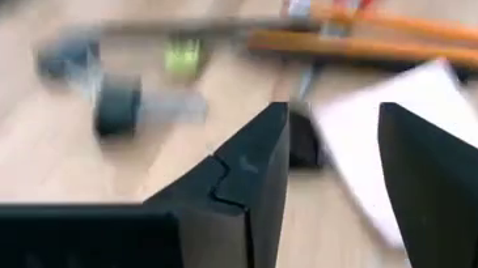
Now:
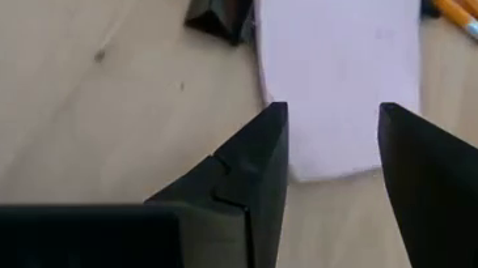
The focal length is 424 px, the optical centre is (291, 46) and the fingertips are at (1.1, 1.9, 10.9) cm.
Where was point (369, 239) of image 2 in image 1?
out of view
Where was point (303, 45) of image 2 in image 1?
[368, 149]
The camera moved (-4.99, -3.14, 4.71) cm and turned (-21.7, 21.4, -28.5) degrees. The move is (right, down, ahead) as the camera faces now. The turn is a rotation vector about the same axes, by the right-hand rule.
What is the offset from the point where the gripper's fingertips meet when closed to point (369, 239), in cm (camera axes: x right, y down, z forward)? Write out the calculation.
Same point in image 1: out of view, so can't triangulate
Depth by eye ≈ 14.7 cm
Right of the camera = (x − centre x) × depth ÷ focal length = (369 − 291) × 14.7 ÷ 424 = 2.7 cm
Down from the camera = (y − centre y) × depth ÷ focal length = (239 − 46) × 14.7 ÷ 424 = 6.7 cm
From the fingertips = (right, down, depth) − fingertips = (2.7, 6.7, 14.7) − (1.1, 1.9, 10.9) = (1.6, 4.8, 3.8) cm
Would closing now pinch that exact spot? no
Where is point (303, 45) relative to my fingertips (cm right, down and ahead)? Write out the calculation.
Same point in image 1: (368, 149)
Lens distortion: small
Without the rotation = (368, 149) rotated by (21.7, -21.4, 28.5) degrees = (194, -25)
Disparity in x = 194 − 303 = -109 px
Pixels from centre = 194 − 291 = -97 px
Depth = (focal length × move right − pixels from centre × move ahead) ÷ disparity = (424 × (-4.99) − (-97) × 4.71) ÷ (-109) = (-2115.76 − (-456.87)) ÷ (-109) = -1658.89 ÷ (-109) = 15.2 cm
Right of the camera = (x − centre x) × depth ÷ focal length = (303 − 291) × 15.2 ÷ 424 = 0.4 cm
Down from the camera = (y − centre y) × depth ÷ focal length = (45 − 46) × 15.2 ÷ 424 = 0.0 cm
From the fingertips = (right, down, depth) − fingertips = (0.4, 0.0, 15.2) − (1.1, 1.9, 10.9) = (-0.7, -1.9, 4.3) cm
Would closing now pinch that exact spot? no
